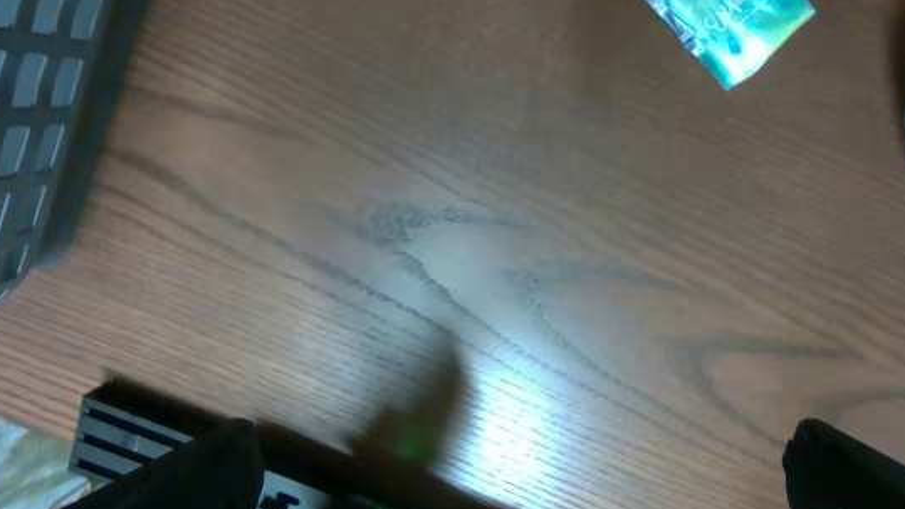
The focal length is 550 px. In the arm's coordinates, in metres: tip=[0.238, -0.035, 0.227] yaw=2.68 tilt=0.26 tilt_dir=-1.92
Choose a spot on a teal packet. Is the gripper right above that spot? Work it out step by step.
Teal packet: at (732, 4)
Where the gripper would land: (527, 238)
Error right in the image: about 0.101 m
Error up in the image: about 0.124 m
Image right, in the arm's axes = (cos(yaw), sin(yaw)) = (cos(2.68), sin(2.68)) = (-0.895, 0.445)
Image up, in the arm's axes = (-sin(yaw), cos(yaw)) = (-0.445, -0.895)
Move = error right * image right + error up * image up = 0.101 * (-0.895, 0.445) + 0.124 * (-0.445, -0.895) = (-0.146, -0.066) m
Goal = tip + move = (0.238, -0.035) + (-0.146, -0.066) = (0.092, -0.101) m
Length of the move = sqrt((-0.146)^2 + (-0.066)^2) = 0.160 m
Lined up (within 0.02 m)? 0.160 >= 0.02, so no
